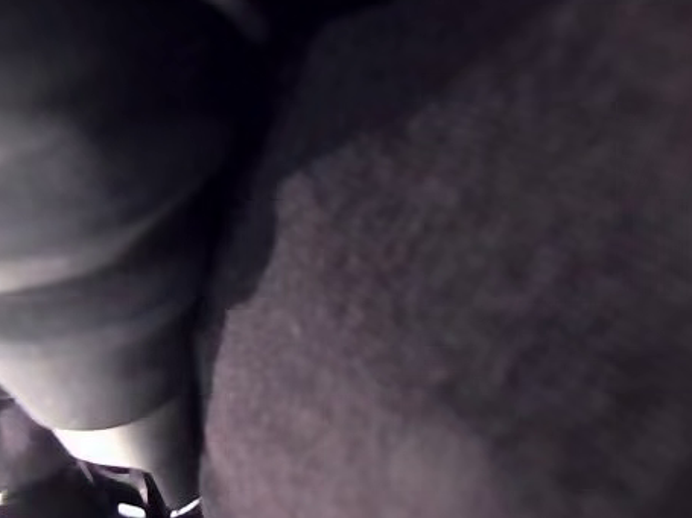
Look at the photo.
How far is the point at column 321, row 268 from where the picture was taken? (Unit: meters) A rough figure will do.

0.06 m

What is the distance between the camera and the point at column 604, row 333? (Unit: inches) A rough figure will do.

2 in

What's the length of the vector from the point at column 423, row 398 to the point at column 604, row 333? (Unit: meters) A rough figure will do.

0.02 m

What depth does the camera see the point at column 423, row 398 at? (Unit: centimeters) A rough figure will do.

5 cm

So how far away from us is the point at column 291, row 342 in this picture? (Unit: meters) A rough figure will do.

0.06 m

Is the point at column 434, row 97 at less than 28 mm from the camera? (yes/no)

No

